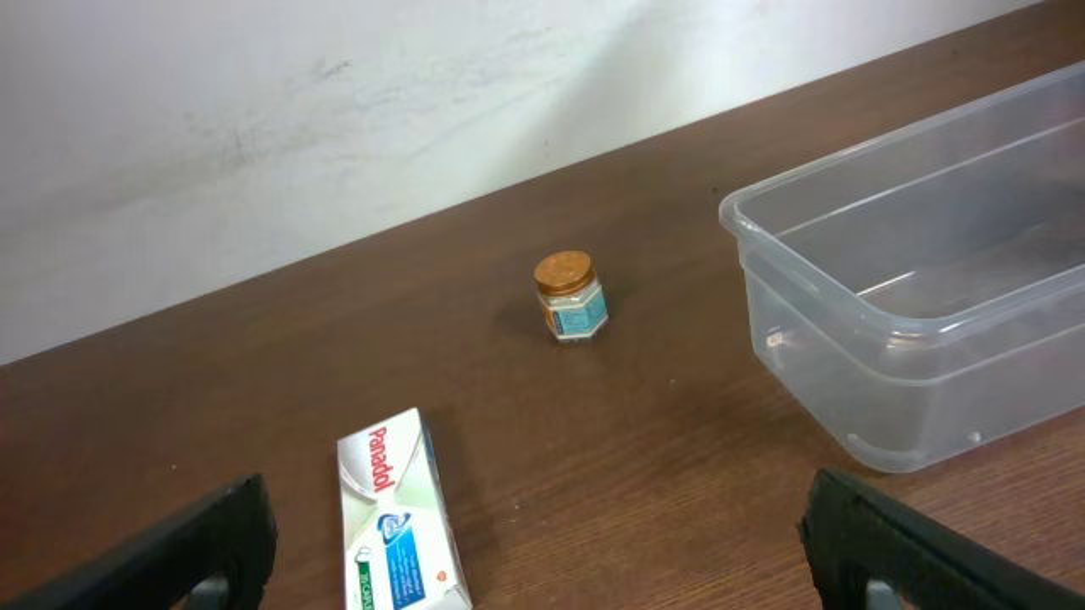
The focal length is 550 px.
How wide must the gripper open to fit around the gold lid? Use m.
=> 0.038 m
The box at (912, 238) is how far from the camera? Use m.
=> 0.328 m
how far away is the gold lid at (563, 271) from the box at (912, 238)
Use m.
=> 0.213 m
